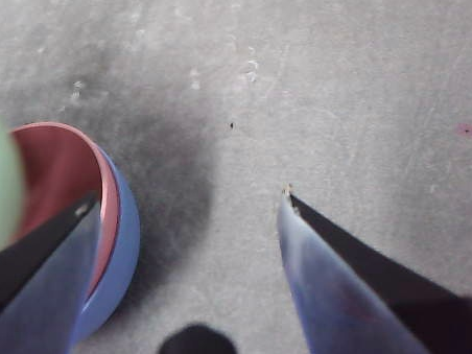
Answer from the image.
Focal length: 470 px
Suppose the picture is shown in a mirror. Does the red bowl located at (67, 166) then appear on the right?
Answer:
yes
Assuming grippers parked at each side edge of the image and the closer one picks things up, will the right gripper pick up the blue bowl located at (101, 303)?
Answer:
no
